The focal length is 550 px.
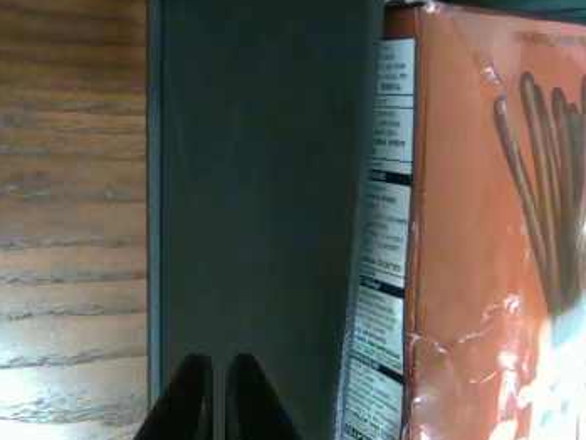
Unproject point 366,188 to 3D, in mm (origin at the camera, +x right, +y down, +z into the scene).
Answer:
(10, -5, 80)

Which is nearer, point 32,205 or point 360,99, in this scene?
point 360,99

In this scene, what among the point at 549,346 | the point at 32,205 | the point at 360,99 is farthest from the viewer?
the point at 32,205

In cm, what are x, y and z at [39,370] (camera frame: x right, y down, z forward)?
(-7.0, 4.2, 14.4)

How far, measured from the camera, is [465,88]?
79mm

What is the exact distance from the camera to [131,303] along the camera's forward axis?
0.155 meters

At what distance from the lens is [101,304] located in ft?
0.490

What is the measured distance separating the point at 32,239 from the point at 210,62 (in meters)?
0.066

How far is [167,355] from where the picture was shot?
156 millimetres

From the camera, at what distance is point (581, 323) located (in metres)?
0.109

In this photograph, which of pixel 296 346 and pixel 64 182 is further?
pixel 64 182

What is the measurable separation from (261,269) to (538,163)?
0.050 metres

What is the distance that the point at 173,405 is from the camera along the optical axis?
72 mm

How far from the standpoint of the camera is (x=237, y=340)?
0.115 m

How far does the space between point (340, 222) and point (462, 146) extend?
0.066 feet

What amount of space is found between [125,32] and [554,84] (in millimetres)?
97

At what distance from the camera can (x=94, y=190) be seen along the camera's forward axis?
139mm

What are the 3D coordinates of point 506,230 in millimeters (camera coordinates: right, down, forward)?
(32, 2, 89)

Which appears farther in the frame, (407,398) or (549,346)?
(549,346)

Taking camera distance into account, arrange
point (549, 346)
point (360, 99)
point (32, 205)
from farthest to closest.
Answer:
1. point (32, 205)
2. point (549, 346)
3. point (360, 99)

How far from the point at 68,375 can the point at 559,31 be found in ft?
0.465

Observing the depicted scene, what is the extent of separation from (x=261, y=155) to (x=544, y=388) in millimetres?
65

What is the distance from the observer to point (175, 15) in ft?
0.415
